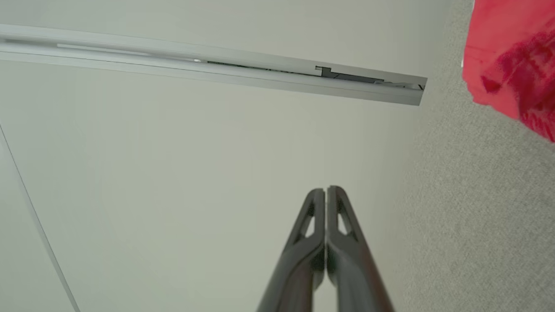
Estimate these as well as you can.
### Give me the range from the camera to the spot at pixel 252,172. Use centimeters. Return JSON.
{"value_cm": 80}

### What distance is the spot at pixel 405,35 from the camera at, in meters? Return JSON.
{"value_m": 0.60}

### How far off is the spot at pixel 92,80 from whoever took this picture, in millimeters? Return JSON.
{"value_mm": 702}

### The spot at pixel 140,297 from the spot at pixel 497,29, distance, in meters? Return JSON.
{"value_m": 1.20}

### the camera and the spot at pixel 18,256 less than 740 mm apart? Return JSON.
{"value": false}

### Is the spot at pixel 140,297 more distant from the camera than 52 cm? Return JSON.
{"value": true}

